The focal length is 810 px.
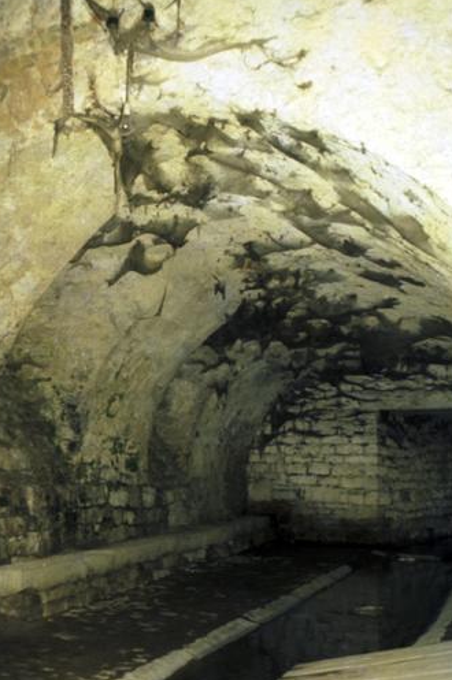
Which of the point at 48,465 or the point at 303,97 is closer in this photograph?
the point at 303,97

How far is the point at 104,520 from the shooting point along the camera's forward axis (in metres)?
6.71

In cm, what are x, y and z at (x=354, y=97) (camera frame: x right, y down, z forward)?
(53, -101, 340)

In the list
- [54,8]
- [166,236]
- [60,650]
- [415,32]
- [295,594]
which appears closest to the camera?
[415,32]

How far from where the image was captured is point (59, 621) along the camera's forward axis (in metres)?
5.36

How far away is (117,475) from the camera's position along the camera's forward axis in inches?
276

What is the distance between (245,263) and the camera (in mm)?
6431

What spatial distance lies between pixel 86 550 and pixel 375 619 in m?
2.26

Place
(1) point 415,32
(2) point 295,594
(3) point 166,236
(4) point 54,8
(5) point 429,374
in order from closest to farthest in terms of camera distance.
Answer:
(1) point 415,32 → (4) point 54,8 → (3) point 166,236 → (2) point 295,594 → (5) point 429,374

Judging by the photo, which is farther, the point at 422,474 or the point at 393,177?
the point at 422,474

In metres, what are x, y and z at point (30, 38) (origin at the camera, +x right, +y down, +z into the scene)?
(-0.91, -1.41, 3.80)

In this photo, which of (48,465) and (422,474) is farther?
(422,474)

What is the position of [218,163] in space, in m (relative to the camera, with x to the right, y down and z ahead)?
(-0.04, -1.03, 4.77)

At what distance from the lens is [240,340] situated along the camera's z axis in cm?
795

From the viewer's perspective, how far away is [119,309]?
6.19 metres

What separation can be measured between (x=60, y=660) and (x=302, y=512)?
6.52 metres

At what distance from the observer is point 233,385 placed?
889 centimetres

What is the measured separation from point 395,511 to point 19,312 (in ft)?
22.6

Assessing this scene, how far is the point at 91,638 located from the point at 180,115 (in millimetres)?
3164

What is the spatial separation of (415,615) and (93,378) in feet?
10.3

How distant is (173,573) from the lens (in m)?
7.39

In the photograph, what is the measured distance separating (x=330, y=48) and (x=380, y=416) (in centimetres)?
760

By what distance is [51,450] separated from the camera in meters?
6.15
